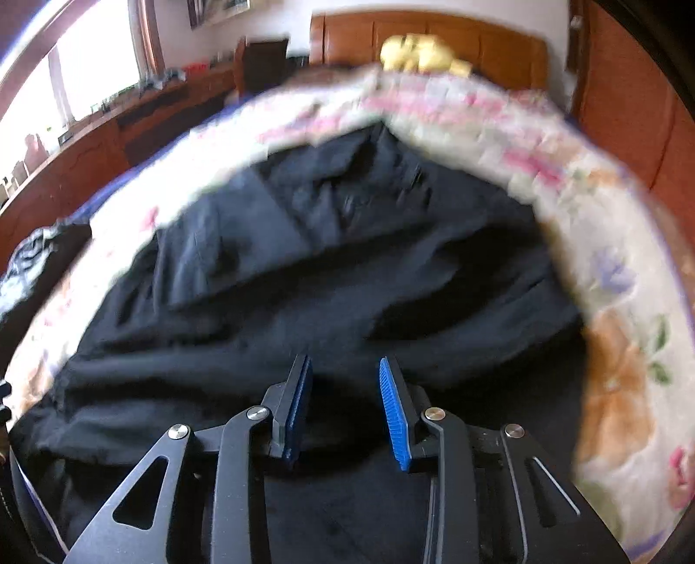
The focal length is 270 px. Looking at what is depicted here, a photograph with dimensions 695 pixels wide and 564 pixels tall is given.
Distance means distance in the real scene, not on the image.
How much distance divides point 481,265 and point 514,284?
0.030 metres

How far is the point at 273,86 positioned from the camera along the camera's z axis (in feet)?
3.488

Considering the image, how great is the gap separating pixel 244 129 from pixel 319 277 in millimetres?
542

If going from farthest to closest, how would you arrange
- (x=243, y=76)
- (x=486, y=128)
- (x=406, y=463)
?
1. (x=243, y=76)
2. (x=486, y=128)
3. (x=406, y=463)

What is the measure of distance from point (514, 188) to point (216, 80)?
5.564 feet

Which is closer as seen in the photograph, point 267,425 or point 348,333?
point 267,425

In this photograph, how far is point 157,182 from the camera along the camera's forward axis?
37.9cm

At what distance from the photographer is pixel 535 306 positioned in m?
0.152

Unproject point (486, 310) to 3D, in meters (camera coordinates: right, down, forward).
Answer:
(0.091, 0.011, 0.158)

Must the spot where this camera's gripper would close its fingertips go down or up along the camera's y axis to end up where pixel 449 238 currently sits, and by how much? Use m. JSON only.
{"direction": "up", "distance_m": 0.075}

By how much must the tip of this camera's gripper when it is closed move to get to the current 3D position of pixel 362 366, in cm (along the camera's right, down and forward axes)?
(0.7, 0.1, 0.7)

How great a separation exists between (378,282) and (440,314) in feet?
0.146

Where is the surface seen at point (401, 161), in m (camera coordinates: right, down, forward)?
(0.069, -0.166, 0.305)

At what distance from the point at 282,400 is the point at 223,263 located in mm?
145

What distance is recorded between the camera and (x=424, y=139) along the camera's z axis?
37.6 centimetres

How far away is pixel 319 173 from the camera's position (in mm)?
283

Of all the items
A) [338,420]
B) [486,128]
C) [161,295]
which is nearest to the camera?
[338,420]

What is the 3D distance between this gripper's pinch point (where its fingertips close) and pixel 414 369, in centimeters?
3.4

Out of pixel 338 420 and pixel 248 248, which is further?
pixel 248 248

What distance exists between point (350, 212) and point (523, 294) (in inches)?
6.30

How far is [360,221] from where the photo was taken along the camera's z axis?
227 millimetres

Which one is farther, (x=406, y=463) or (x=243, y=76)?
(x=243, y=76)

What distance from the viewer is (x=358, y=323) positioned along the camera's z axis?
152mm

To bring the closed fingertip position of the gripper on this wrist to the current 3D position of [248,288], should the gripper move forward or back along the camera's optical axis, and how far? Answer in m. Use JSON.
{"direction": "forward", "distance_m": 0.043}

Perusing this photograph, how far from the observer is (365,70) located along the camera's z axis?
1.040m

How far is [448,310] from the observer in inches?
6.21

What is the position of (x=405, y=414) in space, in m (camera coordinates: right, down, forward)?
(0.018, 0.038, 0.078)
